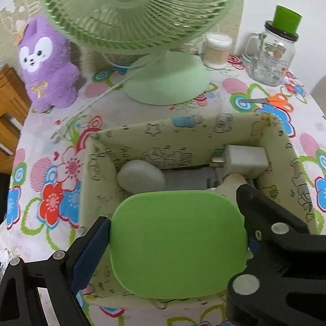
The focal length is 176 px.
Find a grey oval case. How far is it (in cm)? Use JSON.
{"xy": [141, 176], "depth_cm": 18.4}
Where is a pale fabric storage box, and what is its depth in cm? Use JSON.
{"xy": [176, 130], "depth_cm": 15.9}
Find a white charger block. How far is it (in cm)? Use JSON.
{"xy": [246, 158], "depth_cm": 17.6}
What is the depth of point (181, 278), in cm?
9.5
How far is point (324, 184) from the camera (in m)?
0.230
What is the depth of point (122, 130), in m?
0.153
